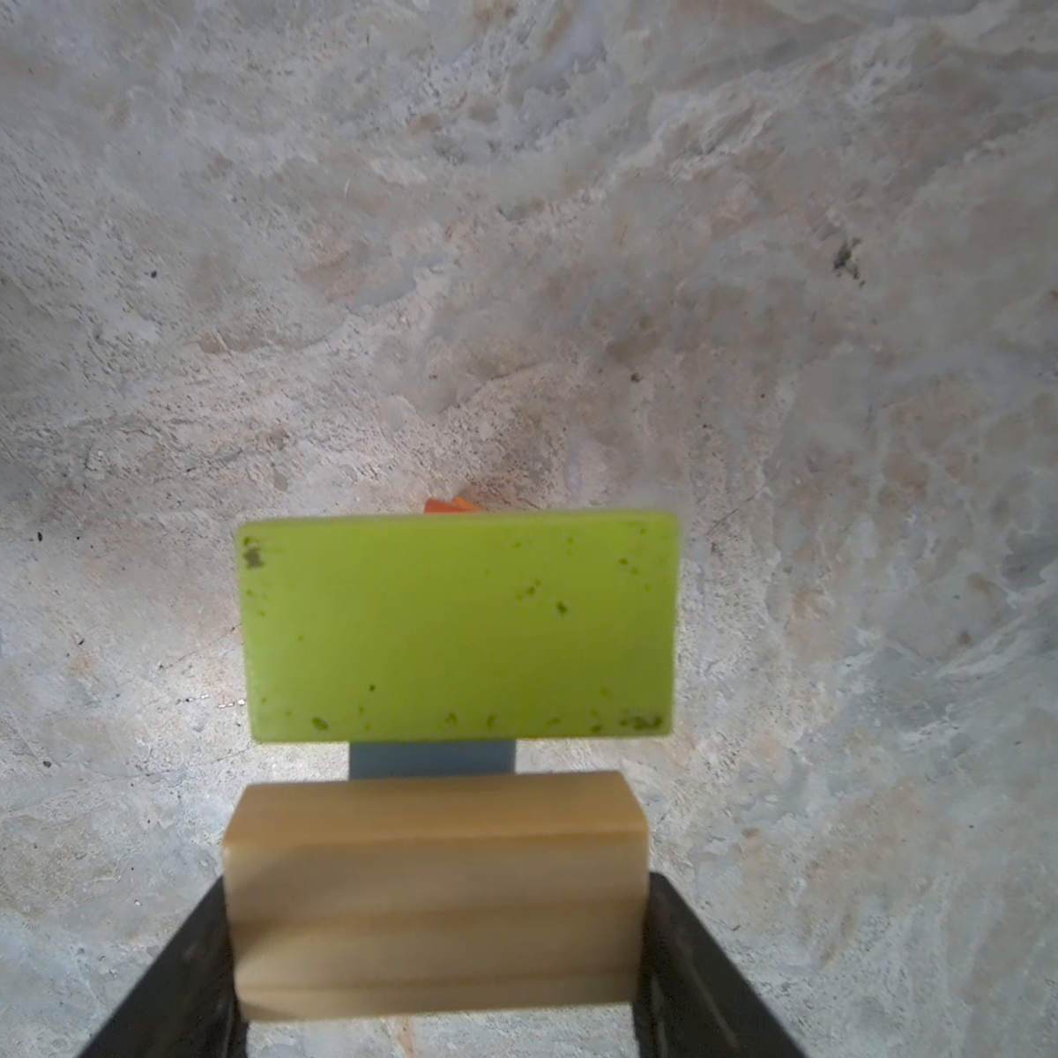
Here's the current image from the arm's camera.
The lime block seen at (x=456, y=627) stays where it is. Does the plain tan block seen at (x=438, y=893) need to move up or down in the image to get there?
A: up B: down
A
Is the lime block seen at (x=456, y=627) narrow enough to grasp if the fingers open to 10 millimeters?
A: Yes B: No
B
